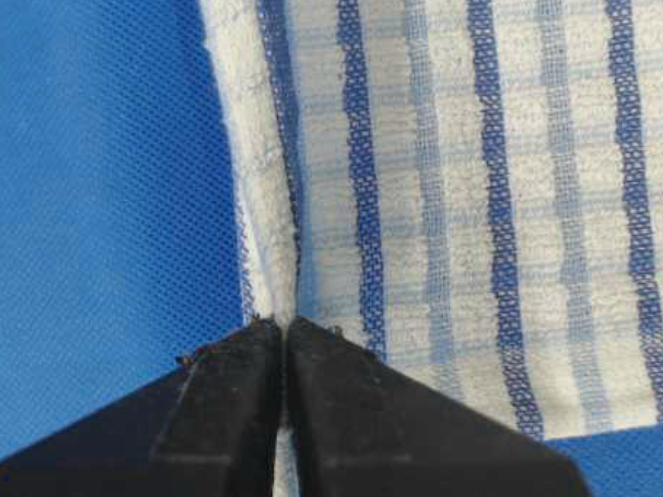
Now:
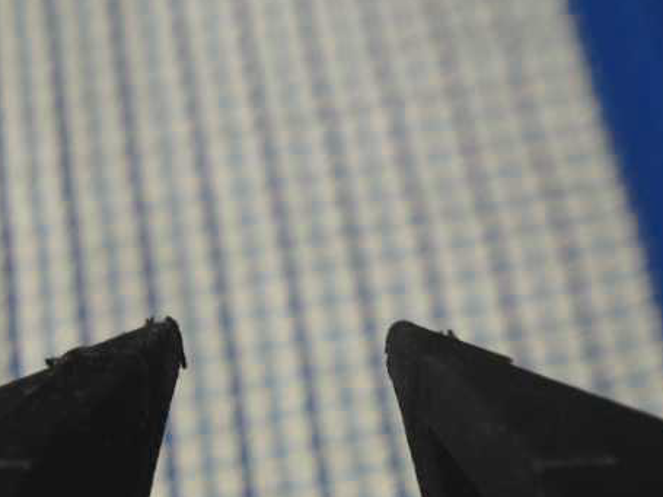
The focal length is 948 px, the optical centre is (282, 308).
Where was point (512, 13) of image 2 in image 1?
out of view
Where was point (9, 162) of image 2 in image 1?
out of view
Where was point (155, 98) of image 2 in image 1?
out of view
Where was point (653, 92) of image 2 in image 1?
out of view
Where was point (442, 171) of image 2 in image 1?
out of view
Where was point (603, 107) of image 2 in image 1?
out of view
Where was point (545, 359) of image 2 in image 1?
out of view
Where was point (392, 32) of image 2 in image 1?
out of view
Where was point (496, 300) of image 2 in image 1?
out of view
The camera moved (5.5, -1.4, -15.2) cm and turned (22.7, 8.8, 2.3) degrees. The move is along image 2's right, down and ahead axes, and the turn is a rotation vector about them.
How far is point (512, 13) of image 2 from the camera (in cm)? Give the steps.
Match in image 1: out of view, so can't triangulate
Depth ≈ 40.4 cm
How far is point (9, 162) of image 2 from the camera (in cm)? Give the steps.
Match in image 1: out of view, so can't triangulate
Depth ≈ 38.5 cm
